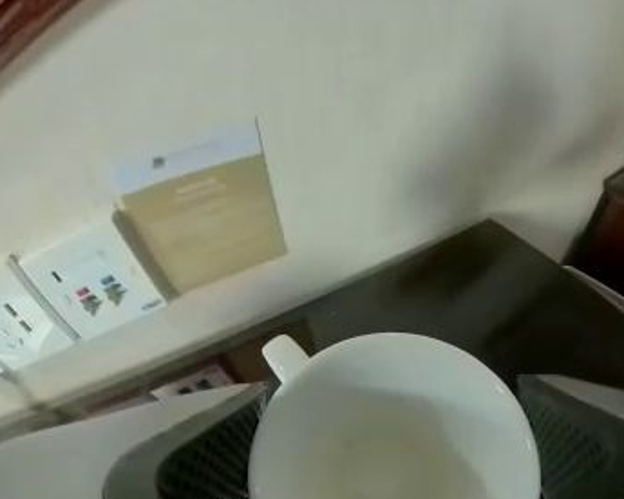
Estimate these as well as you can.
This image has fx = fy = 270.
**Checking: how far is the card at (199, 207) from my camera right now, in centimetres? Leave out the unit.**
20.2

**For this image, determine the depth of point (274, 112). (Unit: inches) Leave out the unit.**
7.2

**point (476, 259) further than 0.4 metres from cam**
no

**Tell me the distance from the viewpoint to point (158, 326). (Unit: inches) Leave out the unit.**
9.5

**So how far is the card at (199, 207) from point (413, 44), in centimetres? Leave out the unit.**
20.8

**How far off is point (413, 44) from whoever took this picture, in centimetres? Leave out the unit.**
17.9

